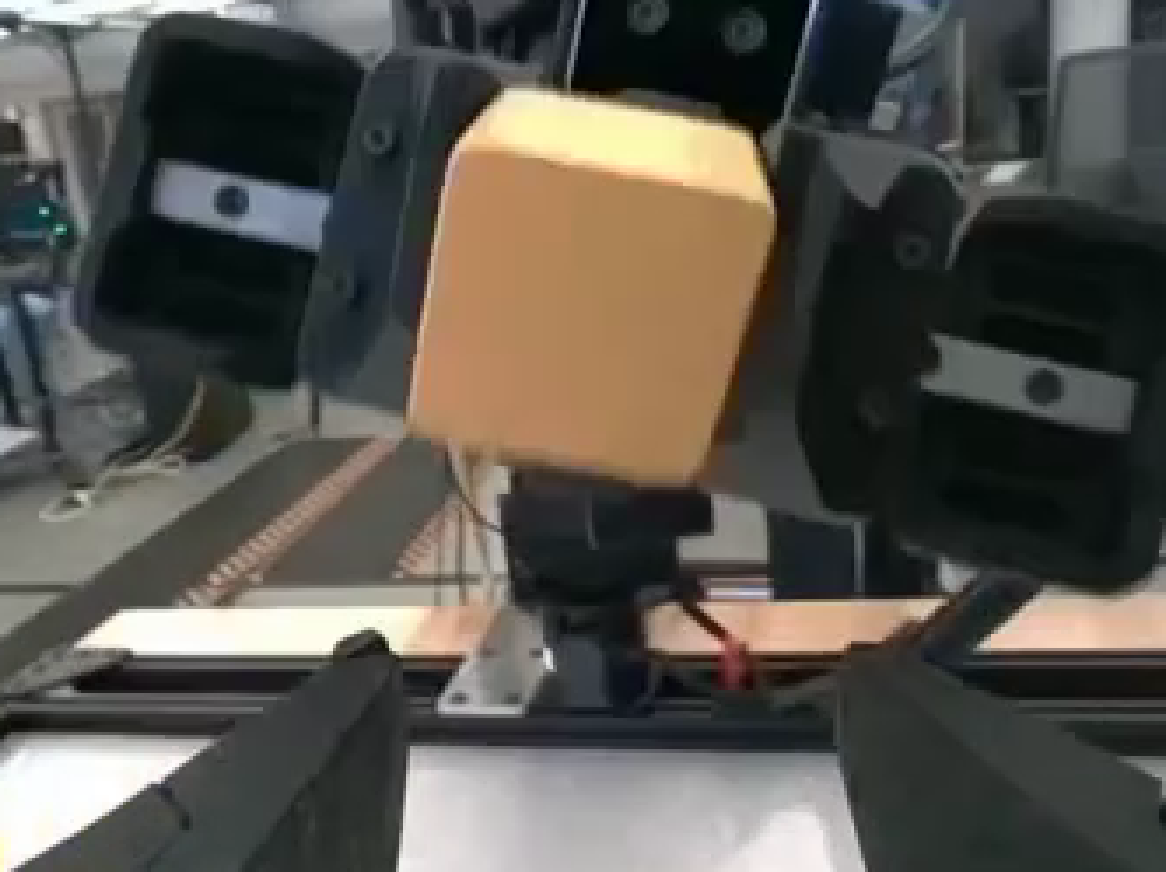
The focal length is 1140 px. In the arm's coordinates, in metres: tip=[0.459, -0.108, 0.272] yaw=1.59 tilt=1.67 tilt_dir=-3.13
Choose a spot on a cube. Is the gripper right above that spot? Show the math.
Cube: pixel (586, 271)
Where the gripper would land: (629, 687)
Offset right in the image ≈ -0.003 m
Offset up in the image ≈ 0.005 m
Image right, in the arm's axes = (cos(yaw), sin(yaw)) = (cos(1.59), sin(1.59)) = (-0.019, 1.000)
Image up, in the arm's axes = (-sin(yaw), cos(yaw)) = (-1.000, -0.019)
Move = offset right × image right + offset up × image up = -0.003 × (-0.019, 1.000) + 0.005 × (-1.000, -0.019) = (-0.005, -0.003) m
Goal = tip + move = (0.459, -0.108) + (-0.005, -0.003) = (0.454, -0.111) m
Length of the move = √((-0.005)² + (-0.003)²) = 0.006 m
Lined up (within 0.02 m)? 0.006 < 0.02, so yes
